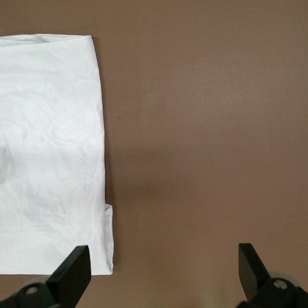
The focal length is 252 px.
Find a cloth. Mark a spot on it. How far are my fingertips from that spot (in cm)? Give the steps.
Where the fingertips would meet: at (165, 248), depth ≈ 16.4 cm
Cloth: at (38, 149), depth ≈ 62.0 cm
Forward = object depth - fingertip depth = 62.0 - 16.4 = 45.6 cm
Right of the fingertips ≈ -34.6 cm
Down from the fingertips ≈ -7.8 cm
Total distance = √(forward² + right² + down²) = √(45.6² + (-34.6)² + (-7.8)²) = 57.8 cm
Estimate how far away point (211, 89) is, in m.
0.601
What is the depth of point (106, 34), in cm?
58.7
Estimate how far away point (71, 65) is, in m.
0.589
